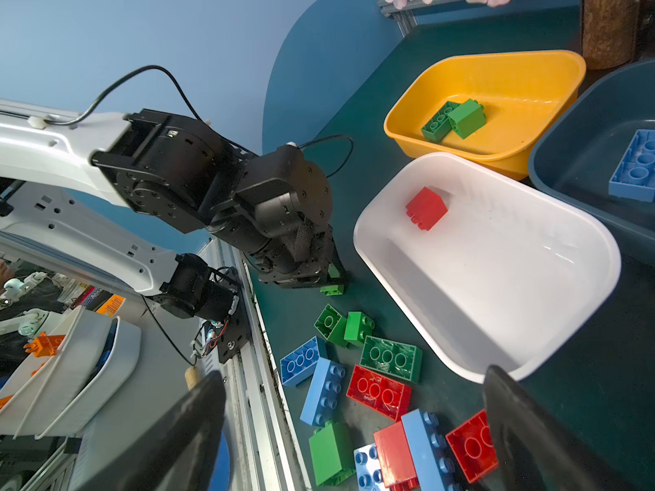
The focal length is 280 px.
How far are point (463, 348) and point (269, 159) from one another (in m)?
0.252

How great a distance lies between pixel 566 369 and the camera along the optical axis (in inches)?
8.73

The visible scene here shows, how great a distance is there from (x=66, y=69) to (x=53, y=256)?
15.28 inches

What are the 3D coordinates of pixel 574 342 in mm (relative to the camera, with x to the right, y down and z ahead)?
(211, 78, 225)

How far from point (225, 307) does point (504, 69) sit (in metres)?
0.580

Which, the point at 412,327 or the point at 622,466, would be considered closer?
the point at 622,466

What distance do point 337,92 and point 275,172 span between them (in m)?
0.617

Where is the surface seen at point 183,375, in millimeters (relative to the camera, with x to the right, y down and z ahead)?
(-272, 230, 569)

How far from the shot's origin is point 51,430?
661 millimetres

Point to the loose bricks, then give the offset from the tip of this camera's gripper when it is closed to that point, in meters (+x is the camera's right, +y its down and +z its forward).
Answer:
(378,393), offset (0.050, 0.104, 0.205)

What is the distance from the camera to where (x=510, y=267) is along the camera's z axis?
0.281 metres

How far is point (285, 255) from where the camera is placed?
1.041 ft

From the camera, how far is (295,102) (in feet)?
2.327

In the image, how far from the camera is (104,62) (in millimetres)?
564

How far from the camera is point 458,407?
26.0 cm

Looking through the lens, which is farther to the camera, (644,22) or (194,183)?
(644,22)

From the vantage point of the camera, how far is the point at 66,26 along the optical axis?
0.525 metres

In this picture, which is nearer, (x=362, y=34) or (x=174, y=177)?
(x=174, y=177)
